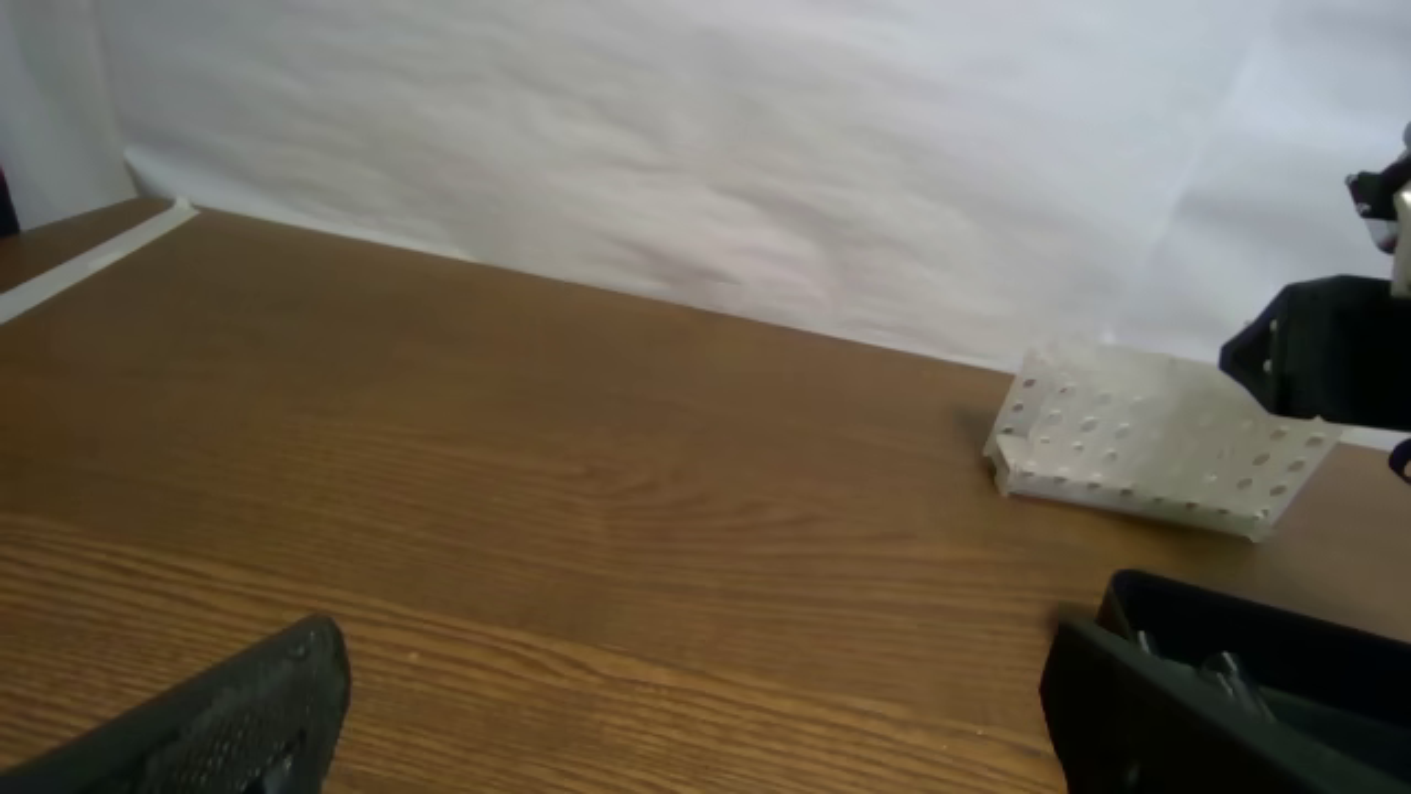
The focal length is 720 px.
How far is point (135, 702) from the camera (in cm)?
25.5
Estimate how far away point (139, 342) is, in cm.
45.0
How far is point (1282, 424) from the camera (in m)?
0.425
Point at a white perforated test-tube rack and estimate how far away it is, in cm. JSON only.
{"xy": [1134, 433], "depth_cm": 44.0}
